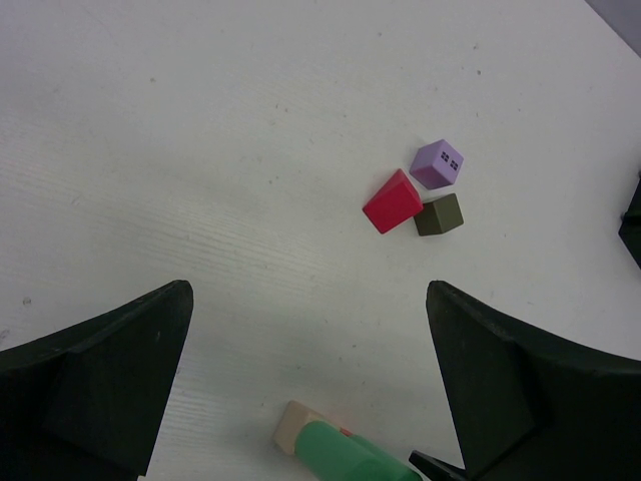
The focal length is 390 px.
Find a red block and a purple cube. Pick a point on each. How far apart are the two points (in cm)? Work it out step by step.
Red block: pixel (397, 202), depth ≈ 31.7 cm
Purple cube: pixel (437, 162), depth ≈ 32.9 cm
Offset across the image ≈ 5.0 cm
Depth offset = 32.9 − 31.7 = 1.2 cm
Total distance = √(offset across the image² + depth offset²) = √(5.0² + 1.2²) = 5.1 cm
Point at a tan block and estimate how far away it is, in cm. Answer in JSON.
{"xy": [296, 415], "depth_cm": 26.6}
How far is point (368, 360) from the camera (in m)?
0.315
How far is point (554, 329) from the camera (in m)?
0.441
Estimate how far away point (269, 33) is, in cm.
29.3
